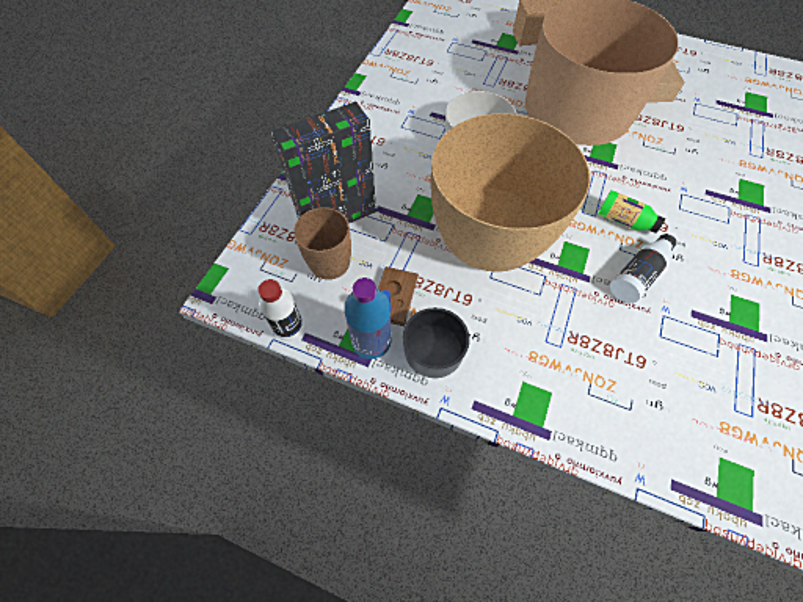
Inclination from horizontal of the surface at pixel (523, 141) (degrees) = 85°
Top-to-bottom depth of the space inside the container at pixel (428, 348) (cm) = 4.6 centimeters
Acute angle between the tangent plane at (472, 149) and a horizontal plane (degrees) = 83°
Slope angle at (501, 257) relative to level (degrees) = 79°
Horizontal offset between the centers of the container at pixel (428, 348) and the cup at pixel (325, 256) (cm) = 24.1 centimeters
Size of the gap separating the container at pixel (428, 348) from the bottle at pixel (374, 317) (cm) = 1.9 centimeters
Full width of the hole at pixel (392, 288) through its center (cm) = 2.9 centimeters
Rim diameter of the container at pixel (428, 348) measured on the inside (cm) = 9.1 centimeters
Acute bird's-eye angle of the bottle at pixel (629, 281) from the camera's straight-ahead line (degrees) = 44°
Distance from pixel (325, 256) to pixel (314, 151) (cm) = 15.4 centimeters
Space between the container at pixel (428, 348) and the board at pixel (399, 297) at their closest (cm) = 1.4 centimeters
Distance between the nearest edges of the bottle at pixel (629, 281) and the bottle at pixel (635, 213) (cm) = 1.0 centimeters
